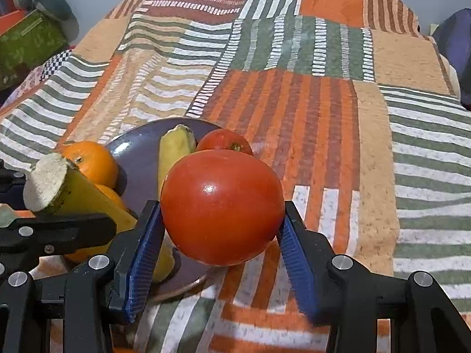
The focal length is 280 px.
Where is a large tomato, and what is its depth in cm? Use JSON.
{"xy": [222, 201], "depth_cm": 9.2}
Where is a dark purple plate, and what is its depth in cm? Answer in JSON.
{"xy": [135, 151], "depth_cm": 29.0}
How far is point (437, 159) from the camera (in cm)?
21.3
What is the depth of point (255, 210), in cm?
9.4
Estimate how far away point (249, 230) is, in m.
0.093
